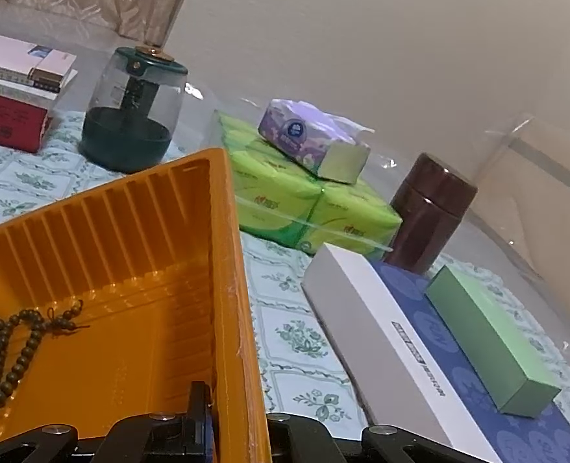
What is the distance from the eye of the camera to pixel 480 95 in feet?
5.20

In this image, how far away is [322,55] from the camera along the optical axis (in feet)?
4.67

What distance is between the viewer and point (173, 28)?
1.29 m

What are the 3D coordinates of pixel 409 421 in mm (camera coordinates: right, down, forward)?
(101, 146, 352)

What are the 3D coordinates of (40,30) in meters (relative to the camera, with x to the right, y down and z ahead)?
(-0.744, -0.660, 1.305)

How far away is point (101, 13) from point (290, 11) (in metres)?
1.00

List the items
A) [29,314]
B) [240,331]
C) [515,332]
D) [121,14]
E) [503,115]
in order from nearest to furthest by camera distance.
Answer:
[240,331] → [29,314] → [515,332] → [503,115] → [121,14]

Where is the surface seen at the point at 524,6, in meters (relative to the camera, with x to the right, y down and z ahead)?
(0.879, -0.817, 1.459)

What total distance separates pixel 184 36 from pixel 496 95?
1.09 meters

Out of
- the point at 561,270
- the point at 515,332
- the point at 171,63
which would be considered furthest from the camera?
the point at 561,270

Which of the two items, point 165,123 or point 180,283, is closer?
point 180,283

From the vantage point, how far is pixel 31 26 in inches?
53.61

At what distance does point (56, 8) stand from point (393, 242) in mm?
1838

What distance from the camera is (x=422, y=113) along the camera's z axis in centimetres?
157.6

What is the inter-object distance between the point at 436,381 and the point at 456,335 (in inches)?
4.61

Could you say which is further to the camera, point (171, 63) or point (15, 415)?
point (171, 63)

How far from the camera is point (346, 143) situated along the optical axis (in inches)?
24.92

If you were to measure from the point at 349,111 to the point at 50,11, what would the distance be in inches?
53.18

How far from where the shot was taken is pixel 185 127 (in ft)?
2.69

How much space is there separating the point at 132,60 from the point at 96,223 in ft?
1.12

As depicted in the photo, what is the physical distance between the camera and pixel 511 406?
404mm

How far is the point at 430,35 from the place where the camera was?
1.46 meters

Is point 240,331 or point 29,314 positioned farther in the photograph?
point 29,314
